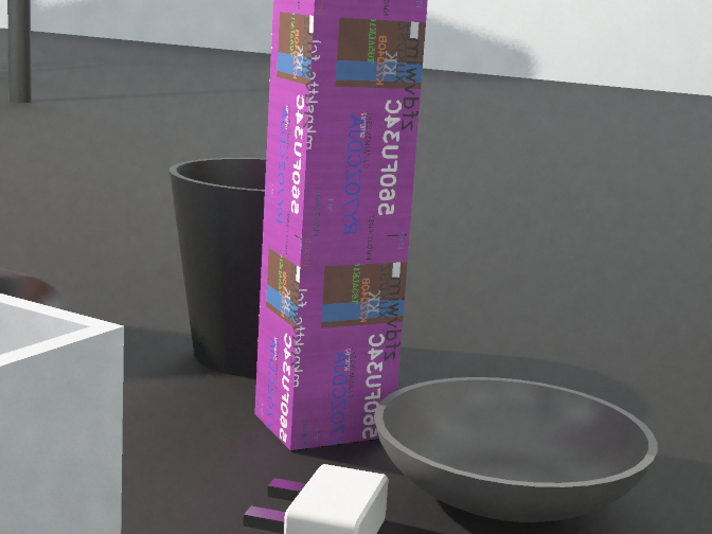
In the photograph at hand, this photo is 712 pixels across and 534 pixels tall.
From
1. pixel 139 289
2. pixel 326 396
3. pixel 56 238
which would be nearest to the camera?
pixel 326 396

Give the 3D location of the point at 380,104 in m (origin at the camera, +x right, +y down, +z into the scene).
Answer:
(0.009, -0.059, 0.398)

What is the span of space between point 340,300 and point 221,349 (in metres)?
0.101

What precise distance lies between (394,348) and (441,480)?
8.3 cm

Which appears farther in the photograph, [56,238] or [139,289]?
[56,238]

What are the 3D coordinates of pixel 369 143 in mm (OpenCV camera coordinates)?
(5, -45, 399)

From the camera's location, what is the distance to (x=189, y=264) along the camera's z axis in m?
0.491

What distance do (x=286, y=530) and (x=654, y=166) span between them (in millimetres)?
1001

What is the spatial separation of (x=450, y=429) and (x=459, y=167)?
74.0 centimetres

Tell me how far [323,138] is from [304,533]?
0.139 metres

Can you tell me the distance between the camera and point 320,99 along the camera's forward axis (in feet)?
1.270

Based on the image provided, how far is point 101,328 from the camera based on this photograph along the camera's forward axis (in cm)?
30.7

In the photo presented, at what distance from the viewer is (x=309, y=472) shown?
401mm

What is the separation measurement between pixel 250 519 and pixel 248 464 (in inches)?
2.43

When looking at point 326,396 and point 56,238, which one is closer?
point 326,396

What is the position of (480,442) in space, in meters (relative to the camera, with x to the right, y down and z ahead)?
(0.048, 0.067, 0.423)

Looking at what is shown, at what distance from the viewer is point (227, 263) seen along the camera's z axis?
1.559 feet

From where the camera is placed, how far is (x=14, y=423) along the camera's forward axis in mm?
281

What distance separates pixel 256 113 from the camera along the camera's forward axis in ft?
4.896

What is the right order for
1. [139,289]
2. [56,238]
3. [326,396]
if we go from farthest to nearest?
[56,238], [139,289], [326,396]

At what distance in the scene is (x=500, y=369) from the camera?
0.526 metres

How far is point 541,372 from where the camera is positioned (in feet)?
1.724
